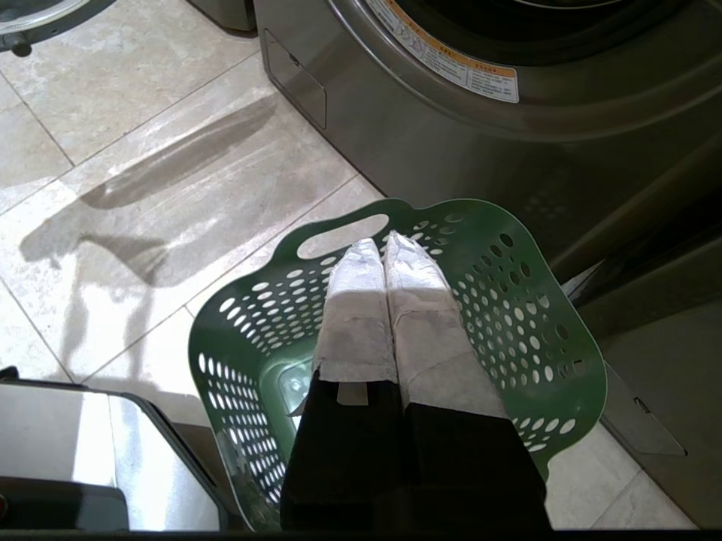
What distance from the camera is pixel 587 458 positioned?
754 millimetres

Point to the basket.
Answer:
[520, 300]

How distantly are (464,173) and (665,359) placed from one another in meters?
0.322

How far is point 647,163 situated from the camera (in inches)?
17.28

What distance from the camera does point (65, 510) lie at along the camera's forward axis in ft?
1.519

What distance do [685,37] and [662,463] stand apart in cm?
58.7

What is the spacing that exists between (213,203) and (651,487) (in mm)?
835

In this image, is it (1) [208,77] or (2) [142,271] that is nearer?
(2) [142,271]

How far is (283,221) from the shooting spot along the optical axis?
2.773 ft

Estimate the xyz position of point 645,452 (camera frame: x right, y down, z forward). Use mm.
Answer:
(416, 267, 721)

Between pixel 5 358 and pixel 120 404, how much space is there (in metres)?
0.389

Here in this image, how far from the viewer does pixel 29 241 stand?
0.791 m

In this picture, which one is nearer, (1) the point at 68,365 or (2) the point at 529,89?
(2) the point at 529,89

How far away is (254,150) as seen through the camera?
2.898 ft

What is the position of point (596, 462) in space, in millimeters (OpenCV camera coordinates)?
(360, 295, 753)

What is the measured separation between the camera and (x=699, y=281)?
0.475 meters

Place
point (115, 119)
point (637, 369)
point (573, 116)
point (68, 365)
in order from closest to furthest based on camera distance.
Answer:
point (573, 116) → point (637, 369) → point (68, 365) → point (115, 119)

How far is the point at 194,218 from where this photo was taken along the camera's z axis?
0.832 metres
